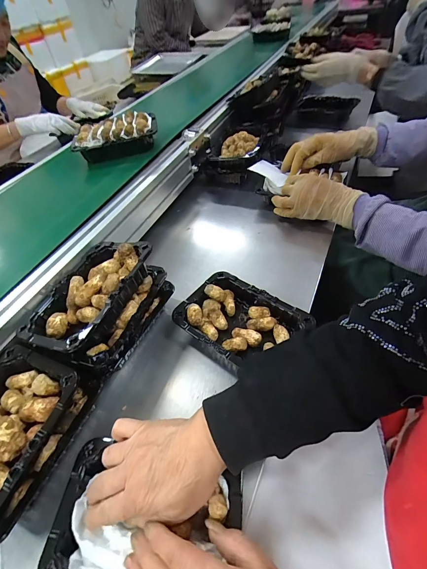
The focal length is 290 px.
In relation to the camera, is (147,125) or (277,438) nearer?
(277,438)

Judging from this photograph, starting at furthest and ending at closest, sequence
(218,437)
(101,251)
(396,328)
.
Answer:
(101,251) > (218,437) > (396,328)

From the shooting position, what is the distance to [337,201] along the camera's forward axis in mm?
541

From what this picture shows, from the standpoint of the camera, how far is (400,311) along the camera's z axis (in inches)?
10.19

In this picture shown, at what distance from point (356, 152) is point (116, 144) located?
52.3cm

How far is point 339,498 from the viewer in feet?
1.045

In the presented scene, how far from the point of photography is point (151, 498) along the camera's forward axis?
263 mm

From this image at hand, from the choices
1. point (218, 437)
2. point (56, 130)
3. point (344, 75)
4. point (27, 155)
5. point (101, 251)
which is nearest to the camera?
point (218, 437)

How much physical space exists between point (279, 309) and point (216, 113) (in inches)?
27.23

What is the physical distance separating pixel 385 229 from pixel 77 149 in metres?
0.614

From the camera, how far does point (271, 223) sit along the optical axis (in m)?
0.630

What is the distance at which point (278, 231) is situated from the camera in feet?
2.002

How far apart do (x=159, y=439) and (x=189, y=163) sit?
1.962 feet

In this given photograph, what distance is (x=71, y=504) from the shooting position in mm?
307

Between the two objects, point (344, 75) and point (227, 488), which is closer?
point (227, 488)

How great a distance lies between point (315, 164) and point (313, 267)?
0.266 m

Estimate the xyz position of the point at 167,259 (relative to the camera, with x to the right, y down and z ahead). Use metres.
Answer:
(-0.107, -0.060, 0.680)

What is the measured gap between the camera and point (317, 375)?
0.268 meters

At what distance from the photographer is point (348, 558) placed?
0.282 m

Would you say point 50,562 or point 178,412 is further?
point 178,412

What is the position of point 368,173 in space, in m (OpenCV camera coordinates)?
(0.511, -0.367, 0.955)

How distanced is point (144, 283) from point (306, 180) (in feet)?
1.226

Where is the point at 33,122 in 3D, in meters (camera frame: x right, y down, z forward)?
(-0.618, -0.556, 0.991)
